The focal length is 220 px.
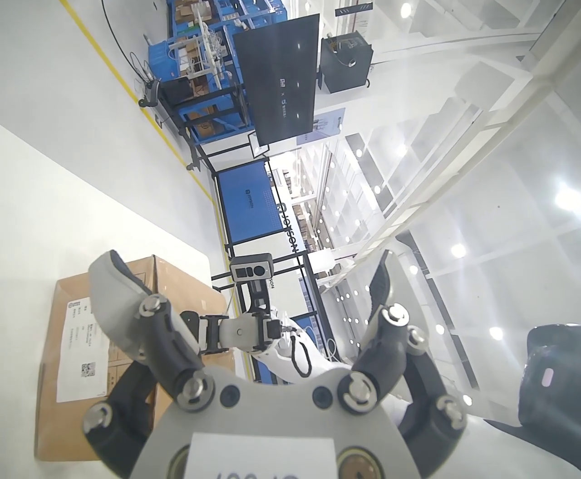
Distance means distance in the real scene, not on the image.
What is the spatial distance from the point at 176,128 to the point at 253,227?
5.879ft

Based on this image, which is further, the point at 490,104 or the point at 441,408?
the point at 490,104

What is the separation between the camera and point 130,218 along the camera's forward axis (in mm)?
516

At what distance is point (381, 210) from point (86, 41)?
5784mm

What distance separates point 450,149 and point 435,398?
556.0 centimetres

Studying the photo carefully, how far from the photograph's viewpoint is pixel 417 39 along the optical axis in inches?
120.12

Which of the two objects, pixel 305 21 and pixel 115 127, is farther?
pixel 305 21

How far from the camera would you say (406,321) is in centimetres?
7.9

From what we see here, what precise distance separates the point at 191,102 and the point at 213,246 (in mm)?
1783

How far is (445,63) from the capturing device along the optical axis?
10.345 feet

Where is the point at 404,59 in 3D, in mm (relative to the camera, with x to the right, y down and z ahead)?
(1987, -2888, 3189)

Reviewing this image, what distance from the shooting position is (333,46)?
276.7 centimetres

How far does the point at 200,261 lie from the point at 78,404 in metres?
0.672

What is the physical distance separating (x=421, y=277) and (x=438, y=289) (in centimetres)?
44.0

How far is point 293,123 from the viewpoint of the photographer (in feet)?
9.312

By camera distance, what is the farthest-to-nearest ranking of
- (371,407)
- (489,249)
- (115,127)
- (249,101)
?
(489,249)
(249,101)
(115,127)
(371,407)

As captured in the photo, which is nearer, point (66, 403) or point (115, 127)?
point (66, 403)

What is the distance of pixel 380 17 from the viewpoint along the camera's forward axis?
10.232 feet

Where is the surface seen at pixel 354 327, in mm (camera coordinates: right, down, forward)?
(2084, 2266, 5830)

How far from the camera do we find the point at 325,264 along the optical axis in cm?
557.2

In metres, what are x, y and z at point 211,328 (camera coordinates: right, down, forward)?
(-0.089, 0.114, 0.289)

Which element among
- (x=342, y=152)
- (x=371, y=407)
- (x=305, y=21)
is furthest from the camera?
(x=342, y=152)

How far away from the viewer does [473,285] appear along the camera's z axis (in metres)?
3.979
